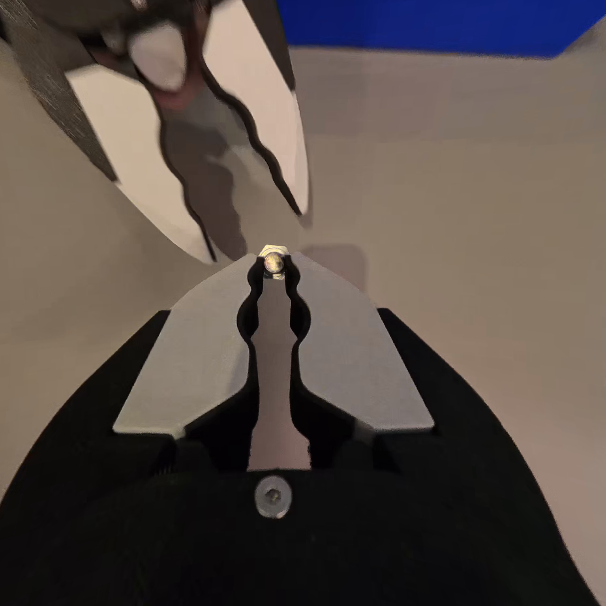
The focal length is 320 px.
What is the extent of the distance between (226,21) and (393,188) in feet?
0.533

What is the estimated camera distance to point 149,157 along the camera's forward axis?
125mm

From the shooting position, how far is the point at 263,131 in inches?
5.40

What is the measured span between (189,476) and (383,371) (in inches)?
1.87

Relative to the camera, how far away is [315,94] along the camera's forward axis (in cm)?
24.4

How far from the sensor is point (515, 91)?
0.843 ft

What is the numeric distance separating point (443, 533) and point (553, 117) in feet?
1.072

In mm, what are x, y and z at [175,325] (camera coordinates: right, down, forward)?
(-36, 6, 88)

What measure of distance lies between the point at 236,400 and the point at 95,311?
20.1 cm

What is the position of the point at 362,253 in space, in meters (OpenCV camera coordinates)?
(0.042, -0.038, 0.238)

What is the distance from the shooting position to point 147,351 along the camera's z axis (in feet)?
0.263

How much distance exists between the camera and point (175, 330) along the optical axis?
0.285 ft

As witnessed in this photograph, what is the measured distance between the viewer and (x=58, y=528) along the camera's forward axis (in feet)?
0.164

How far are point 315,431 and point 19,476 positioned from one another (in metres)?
0.057

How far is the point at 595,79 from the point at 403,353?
0.337m

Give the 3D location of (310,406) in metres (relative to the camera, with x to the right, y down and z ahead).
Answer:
(0.001, 0.022, 0.073)

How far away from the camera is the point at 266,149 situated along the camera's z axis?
0.465ft

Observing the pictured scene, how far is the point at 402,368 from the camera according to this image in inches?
3.20
